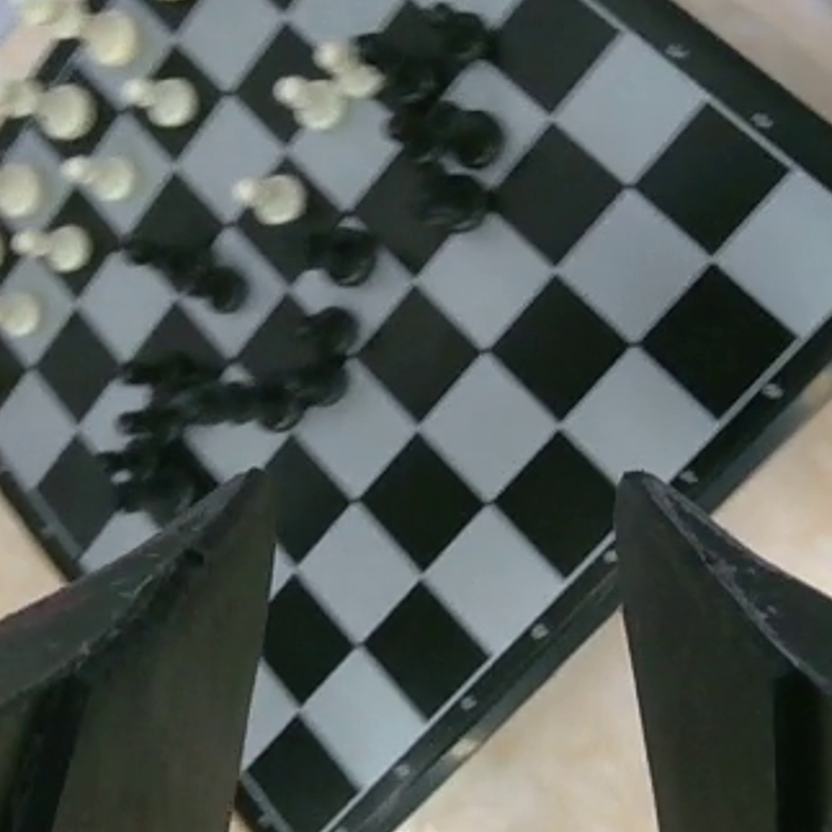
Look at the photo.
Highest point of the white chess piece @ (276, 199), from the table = 2.9 centimeters
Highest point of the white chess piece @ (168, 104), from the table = 3.4 centimeters
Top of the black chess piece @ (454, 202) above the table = 2.5 centimeters
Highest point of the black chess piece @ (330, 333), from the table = 2.4 centimeters
